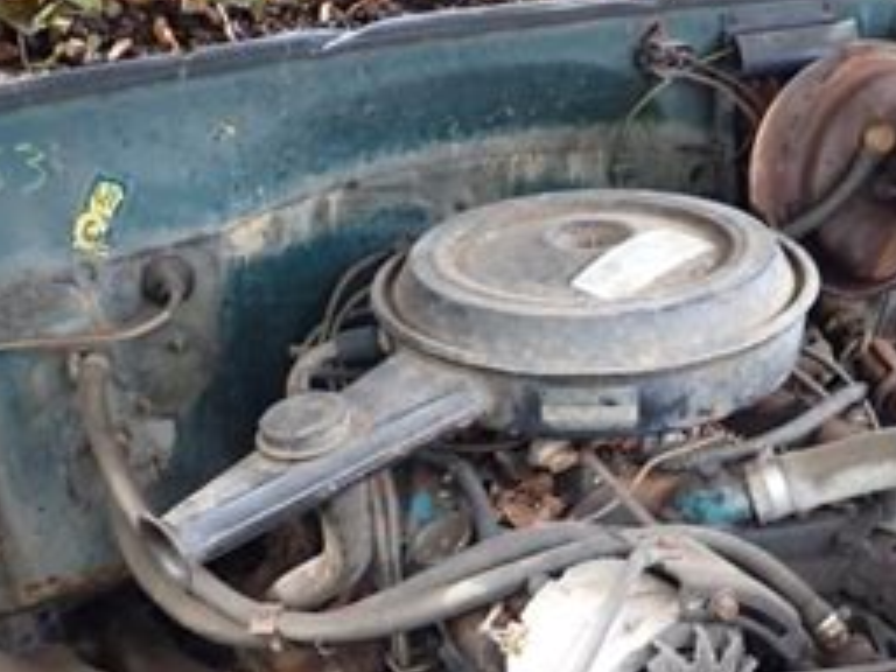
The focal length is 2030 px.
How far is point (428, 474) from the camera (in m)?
1.712
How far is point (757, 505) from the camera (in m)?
1.675
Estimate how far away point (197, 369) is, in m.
1.853
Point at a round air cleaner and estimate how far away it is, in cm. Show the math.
Location: (530, 344)
Opposite edges: (159, 526), (796, 246)
Size in pixels = sqrt((796 - 159)^2 + (526 - 246)^2) = 696 px
Physical size ≈ 56.2 cm
Distance = focal length * physical size / size in pixels = 2030 * 56.2 / 696 = 163.9 cm
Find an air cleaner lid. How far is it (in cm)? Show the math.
Location: (596, 285)
Opposite edges: (376, 292), (817, 278)
Size in pixels = sqrt((817 - 376)^2 + (292 - 278)^2) = 441 px
Physical size ≈ 36.8 cm
Distance = focal length * physical size / size in pixels = 2030 * 36.8 / 441 = 169.4 cm
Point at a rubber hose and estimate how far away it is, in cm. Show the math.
Location: (400, 600)
Opposite edges: (113, 530), (841, 621)
Size in pixels = sqrt((841 - 113)^2 + (621 - 530)^2) = 734 px
Physical size ≈ 57.7 cm
Distance = focal length * physical size / size in pixels = 2030 * 57.7 / 734 = 159.6 cm
